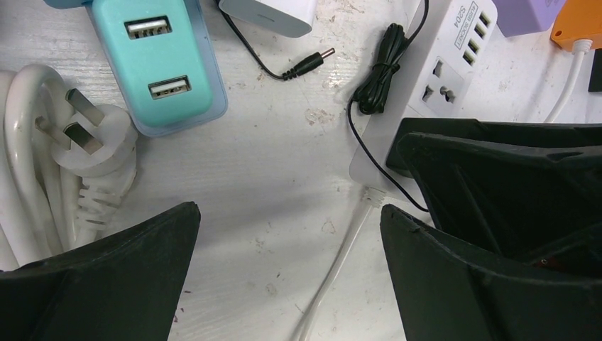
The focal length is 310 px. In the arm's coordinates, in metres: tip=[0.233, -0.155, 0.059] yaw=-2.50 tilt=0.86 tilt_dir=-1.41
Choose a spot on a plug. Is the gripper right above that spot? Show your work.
Plug: pixel (93, 149)
Spot straight below the gripper: (253, 190)
Error right in the picture ≈ -0.081 m
Error up in the picture ≈ 0.029 m
Picture right, in the arm's axes = (cos(yaw), sin(yaw)) = (cos(-2.50), sin(-2.50)) = (-0.801, -0.598)
Picture up, in the arm's axes = (-sin(yaw), cos(yaw)) = (0.598, -0.801)
Move = error right × picture right + error up × picture up = -0.081 × (-0.801, -0.598) + 0.029 × (0.598, -0.801) = (0.082, 0.025) m
New position = tip + move = (0.233, -0.155) + (0.082, 0.025) = (0.315, -0.130) m
Length of the move = √(0.082² + 0.025²) = 0.086 m
Lined up (within 0.02 m)? 0.086 ≥ 0.02, so no
